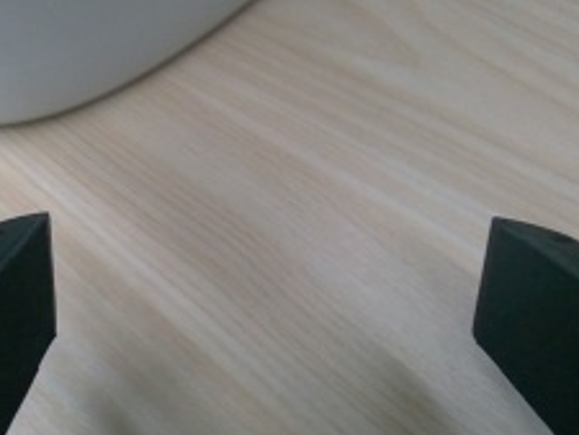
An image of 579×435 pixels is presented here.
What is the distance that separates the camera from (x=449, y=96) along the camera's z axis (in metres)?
0.16

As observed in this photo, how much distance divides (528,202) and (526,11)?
73 millimetres

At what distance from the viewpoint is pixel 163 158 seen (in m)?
0.14

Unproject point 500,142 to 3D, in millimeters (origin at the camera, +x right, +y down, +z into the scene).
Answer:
(54, -19, 153)

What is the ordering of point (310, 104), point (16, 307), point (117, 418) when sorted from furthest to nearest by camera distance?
point (310, 104) > point (117, 418) > point (16, 307)

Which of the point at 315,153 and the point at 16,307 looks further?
the point at 315,153

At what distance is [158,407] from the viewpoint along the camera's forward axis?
0.11 metres

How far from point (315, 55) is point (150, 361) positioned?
0.10 m

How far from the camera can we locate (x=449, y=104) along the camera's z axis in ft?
0.52

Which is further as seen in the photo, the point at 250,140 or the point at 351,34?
the point at 351,34

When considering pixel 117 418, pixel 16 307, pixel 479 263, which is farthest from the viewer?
pixel 479 263

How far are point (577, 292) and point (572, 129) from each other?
95 mm

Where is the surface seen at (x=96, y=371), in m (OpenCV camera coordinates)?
(-0.040, 0.032, 0.111)

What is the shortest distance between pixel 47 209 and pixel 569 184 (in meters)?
0.13

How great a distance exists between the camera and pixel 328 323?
12.3 cm

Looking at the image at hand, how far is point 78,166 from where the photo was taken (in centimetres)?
13.7

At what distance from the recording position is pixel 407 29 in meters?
0.17

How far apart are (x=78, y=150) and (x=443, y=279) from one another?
9.4cm

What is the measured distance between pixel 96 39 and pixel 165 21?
0.02 metres

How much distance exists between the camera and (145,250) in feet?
0.42

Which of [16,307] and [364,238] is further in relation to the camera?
[364,238]

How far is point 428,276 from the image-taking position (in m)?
0.13

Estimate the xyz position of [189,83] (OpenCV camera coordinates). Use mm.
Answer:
(-29, -38, 155)
